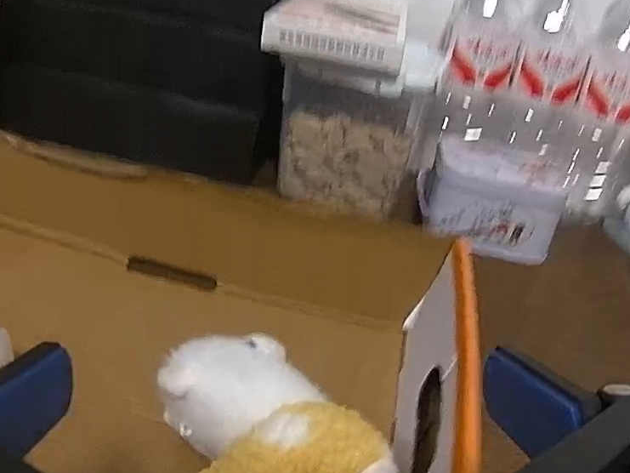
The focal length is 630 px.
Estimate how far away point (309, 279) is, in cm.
36.9
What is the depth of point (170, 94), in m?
0.50
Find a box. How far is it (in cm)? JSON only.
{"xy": [319, 25], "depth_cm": 42.2}
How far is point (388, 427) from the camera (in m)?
0.30
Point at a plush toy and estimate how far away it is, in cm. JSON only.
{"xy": [290, 455], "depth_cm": 21.1}
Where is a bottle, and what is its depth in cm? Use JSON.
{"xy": [484, 29], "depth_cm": 49.9}
